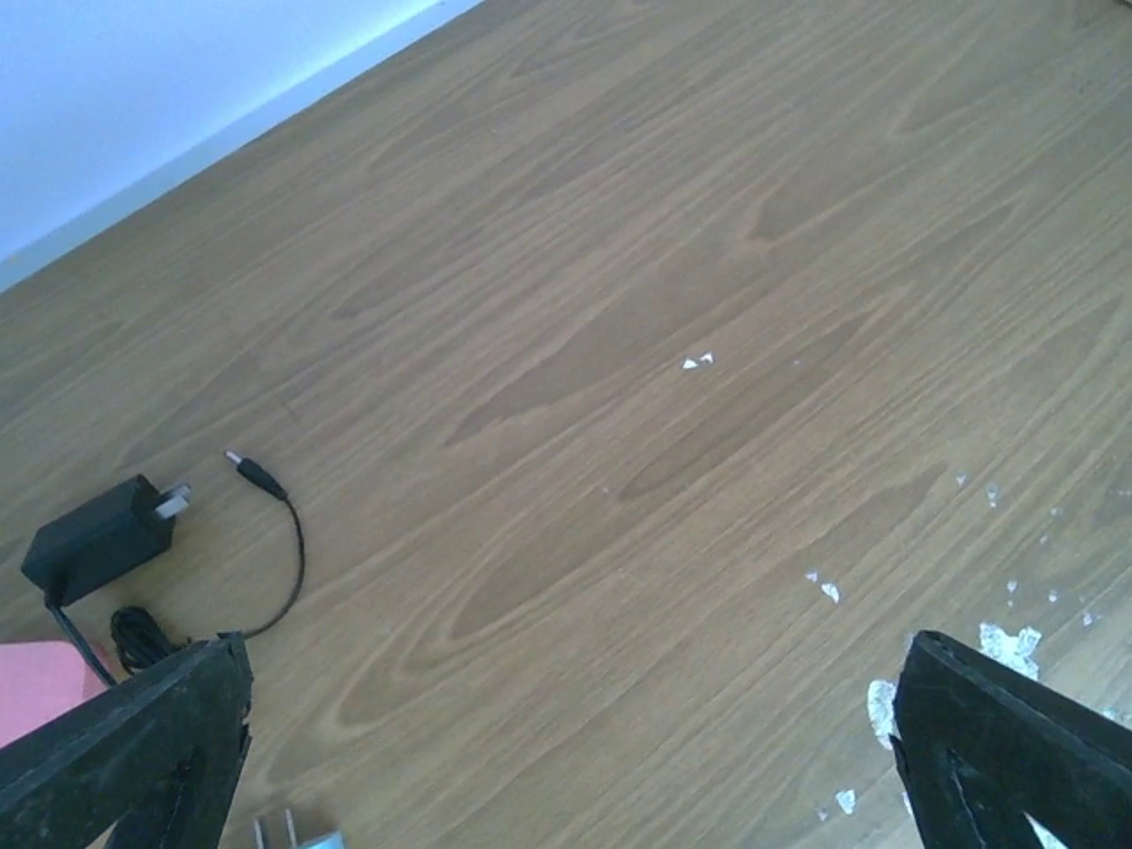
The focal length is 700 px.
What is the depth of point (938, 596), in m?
0.306
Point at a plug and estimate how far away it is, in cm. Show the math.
Position in the image: (124, 526)
Edges: (89, 500), (128, 570)
Size in the image = sqrt((128 - 89)^2 + (570 - 500)^2) = 80 px
True size ≈ 3.6 cm
Distance from the camera = focal length * true size / size in the image = 700 * 3.6 / 80 = 31.5 cm
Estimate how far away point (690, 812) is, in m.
0.282
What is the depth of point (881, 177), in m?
0.376
